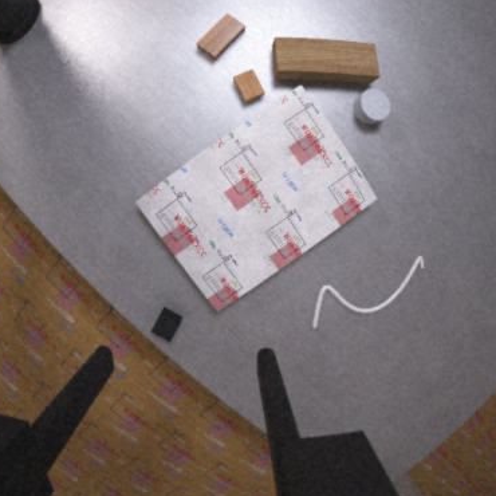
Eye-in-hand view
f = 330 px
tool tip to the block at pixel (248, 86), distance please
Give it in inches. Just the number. 12.9
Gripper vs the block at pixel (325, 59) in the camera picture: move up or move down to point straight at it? up
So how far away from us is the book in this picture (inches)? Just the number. 14.4
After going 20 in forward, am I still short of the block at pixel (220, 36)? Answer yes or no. no
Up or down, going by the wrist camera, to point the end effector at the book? up
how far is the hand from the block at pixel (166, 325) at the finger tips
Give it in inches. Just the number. 11.0
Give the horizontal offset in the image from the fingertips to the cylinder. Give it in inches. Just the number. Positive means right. 7.4
